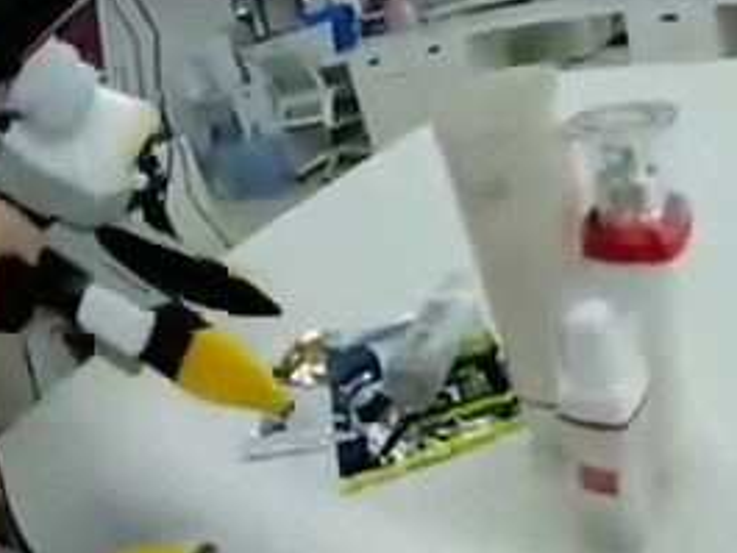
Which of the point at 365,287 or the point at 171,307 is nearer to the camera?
the point at 171,307

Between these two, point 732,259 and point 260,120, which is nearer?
point 732,259

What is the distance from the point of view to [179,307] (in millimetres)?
245

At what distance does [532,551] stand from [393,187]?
565 mm

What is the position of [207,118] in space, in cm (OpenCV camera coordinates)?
(-125.5, -117.9, 420.3)

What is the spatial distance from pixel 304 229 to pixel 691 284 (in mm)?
470

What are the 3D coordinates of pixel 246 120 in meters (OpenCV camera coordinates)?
(-0.865, -1.051, 3.852)

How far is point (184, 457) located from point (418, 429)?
0.571ft

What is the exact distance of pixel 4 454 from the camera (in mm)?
483

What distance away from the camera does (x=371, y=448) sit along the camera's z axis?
1.060ft

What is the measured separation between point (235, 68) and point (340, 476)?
13.090 feet

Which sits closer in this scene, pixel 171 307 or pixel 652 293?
pixel 652 293

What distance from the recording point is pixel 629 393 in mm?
171

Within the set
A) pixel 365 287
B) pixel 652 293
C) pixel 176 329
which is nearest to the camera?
pixel 652 293

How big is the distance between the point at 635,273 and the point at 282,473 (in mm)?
240

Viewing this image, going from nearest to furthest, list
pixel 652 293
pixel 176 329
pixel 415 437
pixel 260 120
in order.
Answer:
pixel 652 293
pixel 176 329
pixel 415 437
pixel 260 120

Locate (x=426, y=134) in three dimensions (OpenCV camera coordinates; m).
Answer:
(0.092, -0.234, 0.940)

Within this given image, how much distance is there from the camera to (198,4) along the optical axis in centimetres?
459.7

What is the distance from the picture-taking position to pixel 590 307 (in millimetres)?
172

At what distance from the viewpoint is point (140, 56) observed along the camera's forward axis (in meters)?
4.266

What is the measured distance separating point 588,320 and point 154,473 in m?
0.329

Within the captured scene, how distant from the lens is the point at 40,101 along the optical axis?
22.4cm

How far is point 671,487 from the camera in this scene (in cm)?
22.5
